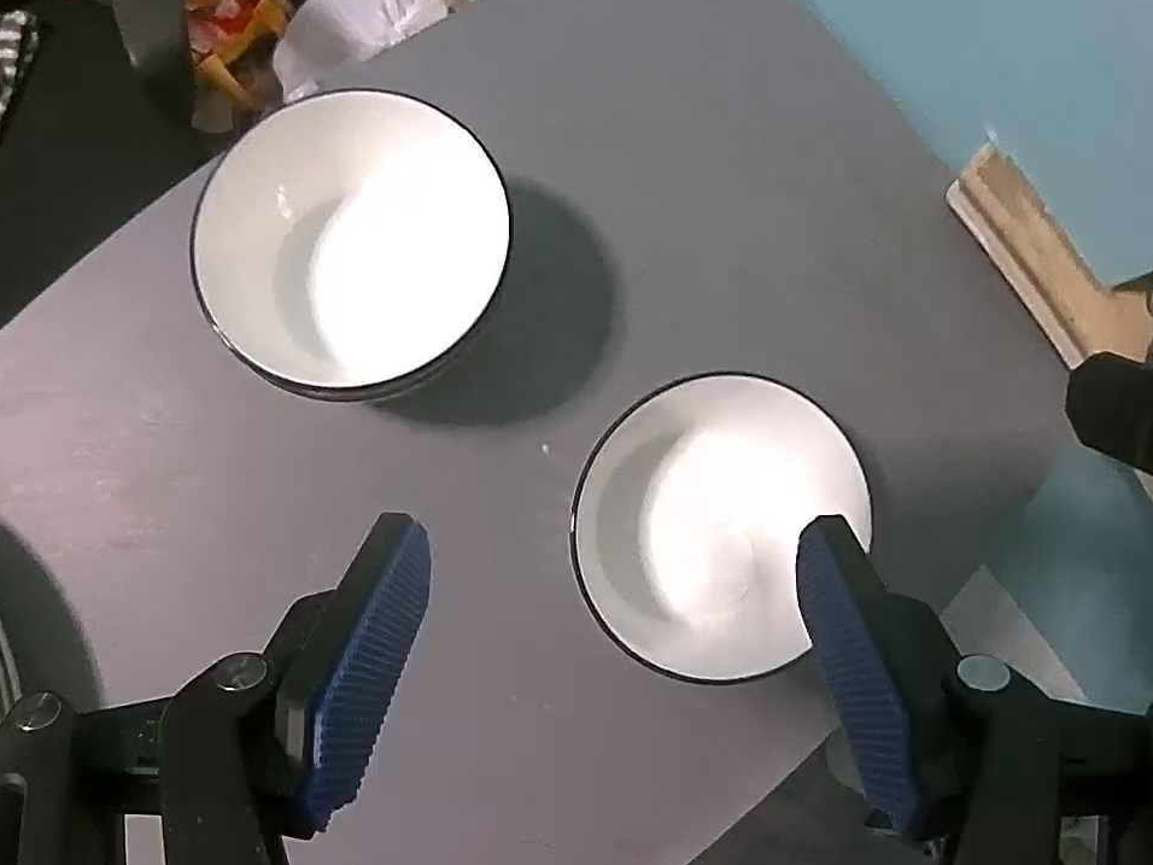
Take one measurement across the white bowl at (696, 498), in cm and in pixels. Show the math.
Actual size ≈ 10.8 cm
Edges: (638, 658), (792, 390)
Size in the image = √((792 − 638)² + (658 − 390)²) = 309 px
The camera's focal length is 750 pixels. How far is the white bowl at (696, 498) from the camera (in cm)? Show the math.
Distance = focal length × actual size ÷ size in the image = 750 × 10.8 ÷ 309 = 26.2 cm
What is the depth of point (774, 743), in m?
0.27
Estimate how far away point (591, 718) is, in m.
0.27
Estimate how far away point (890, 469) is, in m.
0.31
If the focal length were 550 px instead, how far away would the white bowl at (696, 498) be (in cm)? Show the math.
Distance = focal length × actual size ÷ size in the image = 550 × 10.8 ÷ 309 = 19.2 cm
